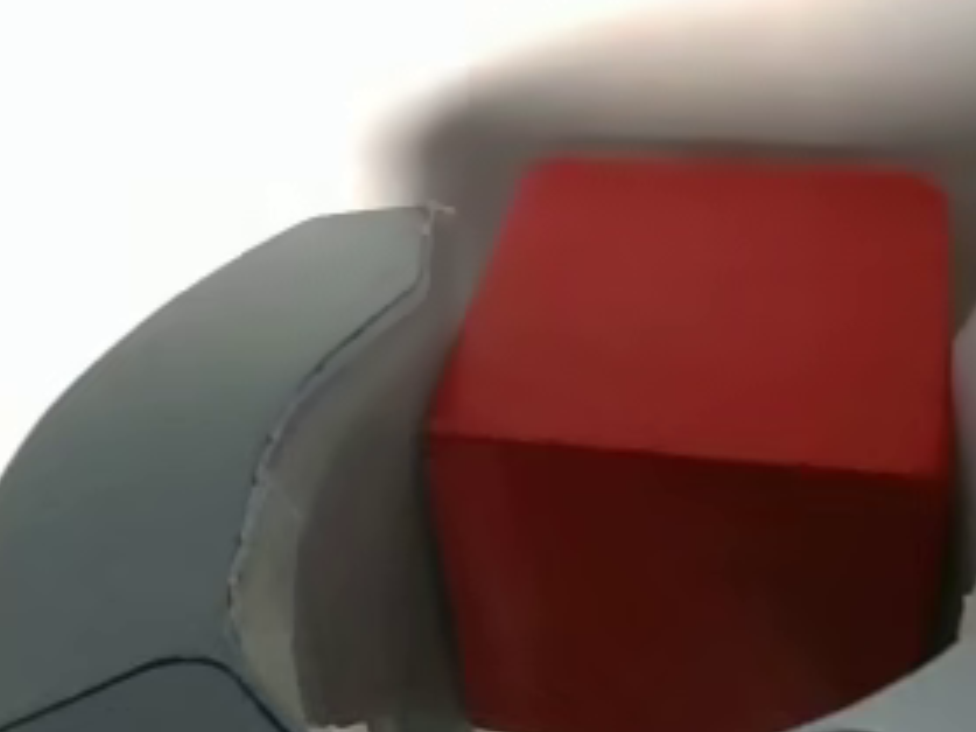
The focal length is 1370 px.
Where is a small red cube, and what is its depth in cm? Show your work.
Location: (694, 432)
Endpoints: (425, 457), (953, 457)
Apparent span = 953 - 425 = 528 px
Actual span ≈ 3.9 cm
Depth = focal length × actual span / apparent span = 1370 × 3.9 / 528 = 10.1 cm
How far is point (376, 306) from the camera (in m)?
0.102
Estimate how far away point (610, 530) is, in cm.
10.5
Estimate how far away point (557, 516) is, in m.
0.106
